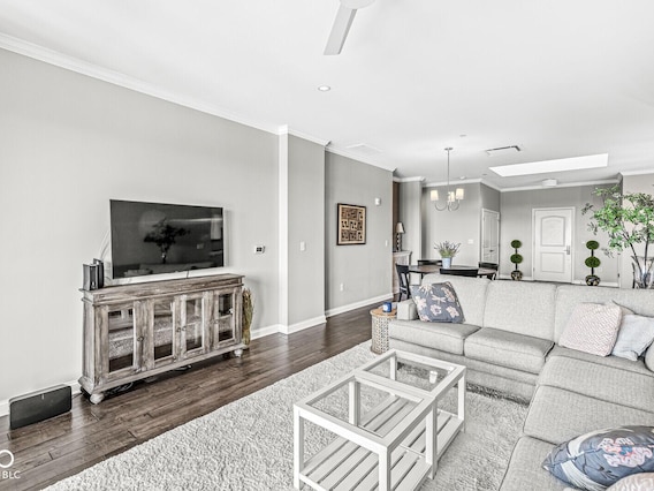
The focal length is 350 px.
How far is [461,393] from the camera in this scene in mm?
2256

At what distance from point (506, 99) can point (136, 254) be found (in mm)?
3854

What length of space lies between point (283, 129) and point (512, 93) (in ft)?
8.40

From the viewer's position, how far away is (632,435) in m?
1.02

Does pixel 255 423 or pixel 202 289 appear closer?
pixel 255 423

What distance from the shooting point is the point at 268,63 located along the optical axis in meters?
2.84

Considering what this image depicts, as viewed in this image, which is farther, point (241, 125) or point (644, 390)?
point (241, 125)

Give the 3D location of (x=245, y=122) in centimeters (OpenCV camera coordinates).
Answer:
(-95, -144, 408)

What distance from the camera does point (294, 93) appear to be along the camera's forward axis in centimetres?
343

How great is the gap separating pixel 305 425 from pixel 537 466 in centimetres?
139

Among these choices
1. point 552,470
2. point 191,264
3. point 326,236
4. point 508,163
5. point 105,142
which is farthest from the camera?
point 508,163

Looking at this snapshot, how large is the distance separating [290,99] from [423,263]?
165 inches

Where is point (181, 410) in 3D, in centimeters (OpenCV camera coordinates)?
(-106, 120, 252)

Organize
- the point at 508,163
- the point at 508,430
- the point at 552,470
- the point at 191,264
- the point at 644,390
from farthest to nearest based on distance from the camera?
the point at 508,163 → the point at 191,264 → the point at 508,430 → the point at 644,390 → the point at 552,470

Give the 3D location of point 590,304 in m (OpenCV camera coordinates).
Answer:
(1.95, 0.44, 2.63)

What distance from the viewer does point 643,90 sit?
132 inches

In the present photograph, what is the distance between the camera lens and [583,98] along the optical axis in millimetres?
3555

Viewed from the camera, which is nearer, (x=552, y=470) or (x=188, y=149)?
(x=552, y=470)

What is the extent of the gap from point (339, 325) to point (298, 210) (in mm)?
1685

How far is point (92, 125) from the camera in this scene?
9.38 ft

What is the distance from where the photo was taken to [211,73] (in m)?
3.00

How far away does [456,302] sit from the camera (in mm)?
3307

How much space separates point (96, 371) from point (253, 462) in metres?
1.47
